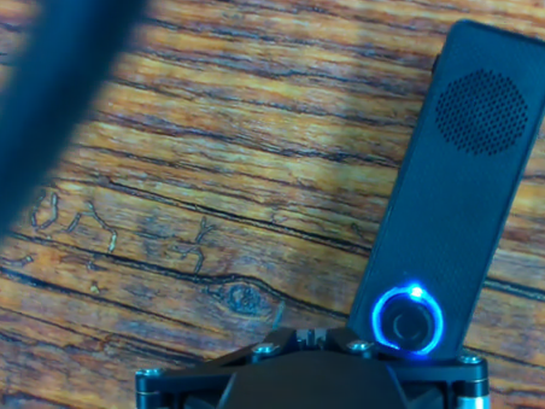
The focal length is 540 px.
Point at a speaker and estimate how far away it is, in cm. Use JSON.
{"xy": [497, 66], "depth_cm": 27.7}
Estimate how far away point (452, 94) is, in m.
0.281
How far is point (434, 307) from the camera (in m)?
0.282
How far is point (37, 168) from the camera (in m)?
0.354
